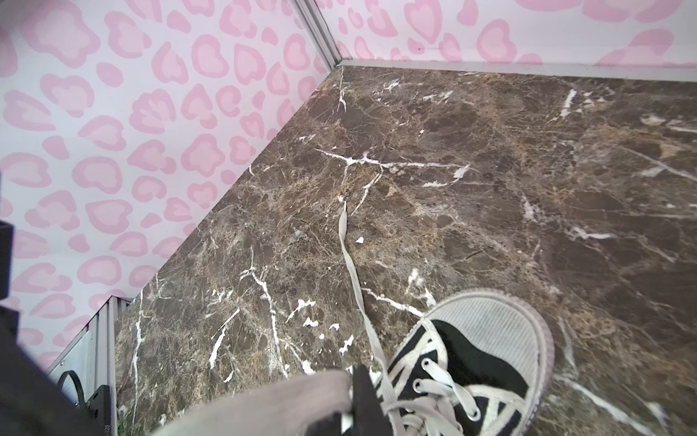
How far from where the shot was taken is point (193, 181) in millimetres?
624

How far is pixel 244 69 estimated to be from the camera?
0.604m

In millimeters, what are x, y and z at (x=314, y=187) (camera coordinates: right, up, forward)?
(-56, 46, 449)

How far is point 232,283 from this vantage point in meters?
0.425

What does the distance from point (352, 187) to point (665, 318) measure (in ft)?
1.052

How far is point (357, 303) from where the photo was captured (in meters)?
0.304

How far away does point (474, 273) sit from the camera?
0.856 ft

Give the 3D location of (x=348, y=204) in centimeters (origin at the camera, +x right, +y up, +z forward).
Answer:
(0.0, 1.7, 39.1)

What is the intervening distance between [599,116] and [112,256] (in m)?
0.834

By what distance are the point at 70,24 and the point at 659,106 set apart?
773 mm

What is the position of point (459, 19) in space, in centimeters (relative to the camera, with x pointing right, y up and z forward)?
(16.4, 27.6, 41.4)

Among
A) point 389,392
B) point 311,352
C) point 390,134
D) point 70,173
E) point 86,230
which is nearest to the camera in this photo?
point 389,392

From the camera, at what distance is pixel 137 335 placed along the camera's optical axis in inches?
18.93

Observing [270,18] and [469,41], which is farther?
[270,18]

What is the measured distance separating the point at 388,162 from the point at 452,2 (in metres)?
0.235

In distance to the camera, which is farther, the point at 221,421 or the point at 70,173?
the point at 70,173

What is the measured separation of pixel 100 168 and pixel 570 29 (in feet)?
2.513

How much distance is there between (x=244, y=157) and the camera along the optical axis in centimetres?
67.2

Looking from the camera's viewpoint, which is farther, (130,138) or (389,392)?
(130,138)

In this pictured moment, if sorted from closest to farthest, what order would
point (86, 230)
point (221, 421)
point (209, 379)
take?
point (221, 421) < point (209, 379) < point (86, 230)

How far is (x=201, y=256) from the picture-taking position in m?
0.510

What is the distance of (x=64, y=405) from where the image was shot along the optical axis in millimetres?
50

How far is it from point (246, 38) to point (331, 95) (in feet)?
0.695
